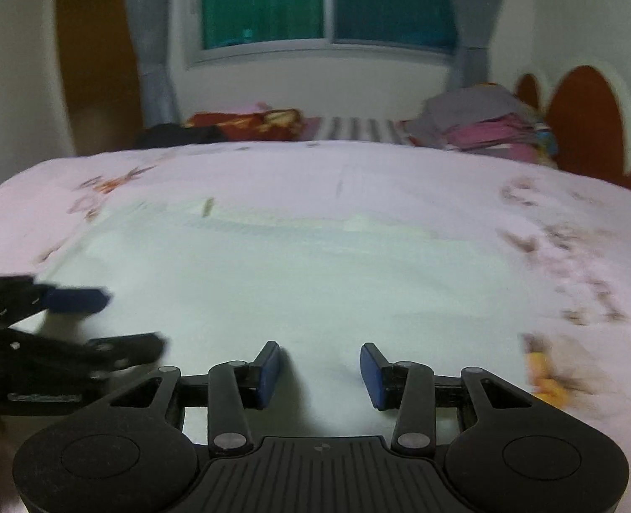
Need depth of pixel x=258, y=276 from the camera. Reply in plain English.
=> It's roughly 216mm from the lens.
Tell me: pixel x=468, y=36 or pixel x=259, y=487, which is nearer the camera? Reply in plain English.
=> Looks like pixel x=259, y=487.
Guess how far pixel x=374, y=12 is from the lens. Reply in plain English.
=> Roughly 1368mm.
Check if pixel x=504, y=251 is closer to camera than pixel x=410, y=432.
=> no
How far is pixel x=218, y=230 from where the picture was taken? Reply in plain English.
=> The camera is 266mm from pixel x=218, y=230.
